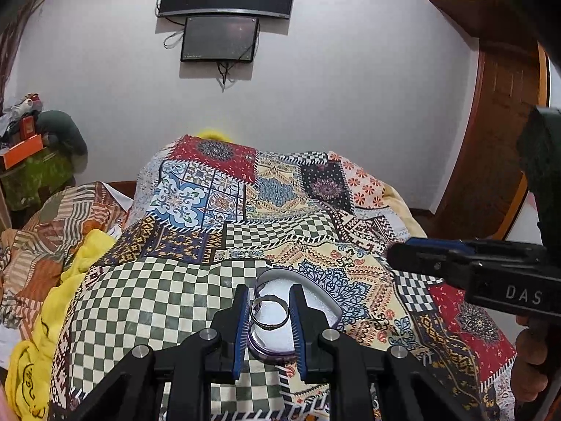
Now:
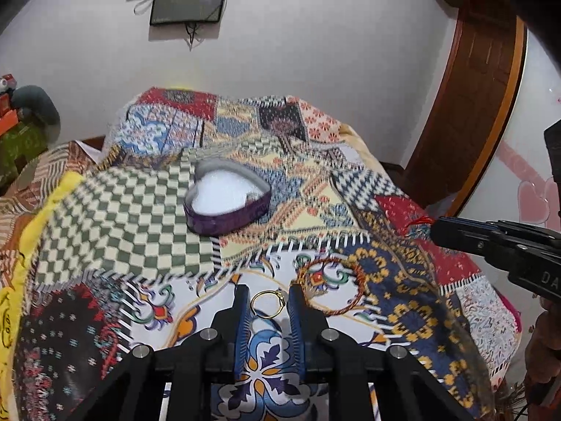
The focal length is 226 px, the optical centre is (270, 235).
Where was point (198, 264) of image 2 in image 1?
[267, 399]
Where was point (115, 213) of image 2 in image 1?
[162, 328]
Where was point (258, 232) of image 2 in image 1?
hidden
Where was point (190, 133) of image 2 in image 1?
[231, 201]
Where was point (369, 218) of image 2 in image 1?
[426, 321]
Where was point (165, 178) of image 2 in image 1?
[217, 285]
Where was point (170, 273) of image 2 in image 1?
[238, 411]
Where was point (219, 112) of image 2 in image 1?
[260, 172]
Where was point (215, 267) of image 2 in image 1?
[286, 403]
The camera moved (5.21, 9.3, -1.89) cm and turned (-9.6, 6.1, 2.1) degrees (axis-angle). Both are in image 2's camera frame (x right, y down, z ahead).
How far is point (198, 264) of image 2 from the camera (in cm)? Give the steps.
Same point in image 1: (267, 399)
Lens distortion: too large to triangulate
Depth by eye ≈ 20.8 cm
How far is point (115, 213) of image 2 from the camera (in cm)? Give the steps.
Same point in image 1: (162, 328)
Lens distortion: too large to triangulate
Depth by eye ≈ 21.9 cm
